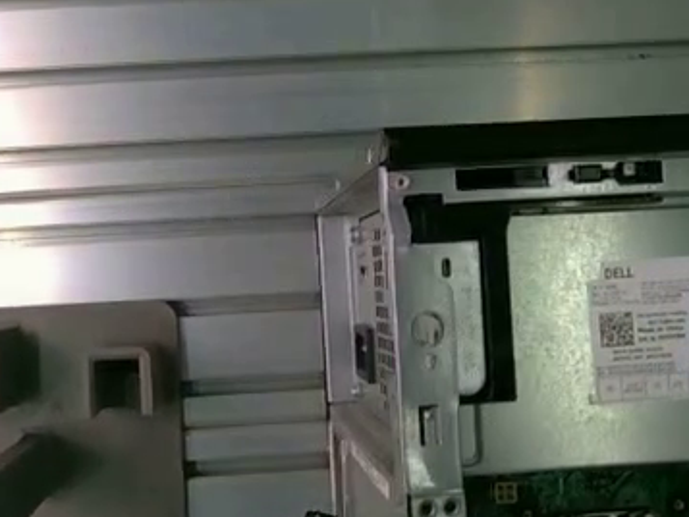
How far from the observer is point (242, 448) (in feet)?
1.223

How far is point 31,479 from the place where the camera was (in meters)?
0.312

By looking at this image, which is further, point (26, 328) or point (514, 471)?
point (26, 328)

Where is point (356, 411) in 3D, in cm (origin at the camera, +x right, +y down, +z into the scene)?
(0.4, 6.8, 34.1)

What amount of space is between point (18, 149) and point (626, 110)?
12.07 inches

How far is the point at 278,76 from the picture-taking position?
382 millimetres

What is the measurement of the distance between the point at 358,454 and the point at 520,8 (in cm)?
24.4

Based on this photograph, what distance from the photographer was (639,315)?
240 mm

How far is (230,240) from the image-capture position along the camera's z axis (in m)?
0.375

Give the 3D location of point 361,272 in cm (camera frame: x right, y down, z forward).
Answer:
(0.7, 0.6, 34.3)

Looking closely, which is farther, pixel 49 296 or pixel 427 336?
pixel 49 296

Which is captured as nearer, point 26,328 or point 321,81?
point 26,328

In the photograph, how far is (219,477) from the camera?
370 mm

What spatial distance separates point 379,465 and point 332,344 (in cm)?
12.1

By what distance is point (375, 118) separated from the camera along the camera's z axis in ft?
1.274

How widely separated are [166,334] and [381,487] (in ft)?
0.511

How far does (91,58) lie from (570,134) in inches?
9.60

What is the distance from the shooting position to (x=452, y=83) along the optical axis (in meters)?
0.395

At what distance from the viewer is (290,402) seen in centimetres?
37.7

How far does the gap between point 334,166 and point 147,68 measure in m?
0.105

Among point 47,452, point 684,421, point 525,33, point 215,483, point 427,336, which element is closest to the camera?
point 427,336

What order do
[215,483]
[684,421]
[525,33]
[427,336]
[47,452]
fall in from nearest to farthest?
[427,336] < [684,421] < [47,452] < [215,483] < [525,33]

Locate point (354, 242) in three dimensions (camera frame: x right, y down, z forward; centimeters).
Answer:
(0.4, -0.7, 35.0)
